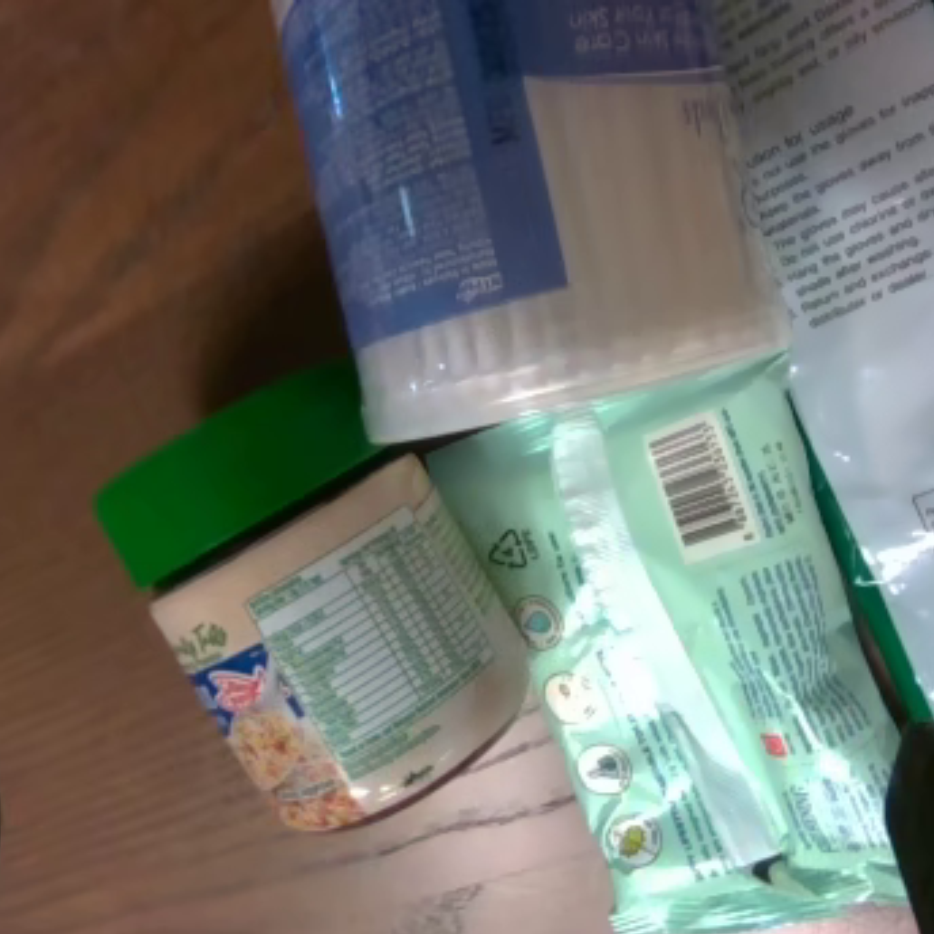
**How broad is the green-lidded jar @ (329,612)?**
My estimate is 6.1 cm.

**From the camera, how far is the green-lidded jar @ (329,612)?**
The depth is 16.5 cm.

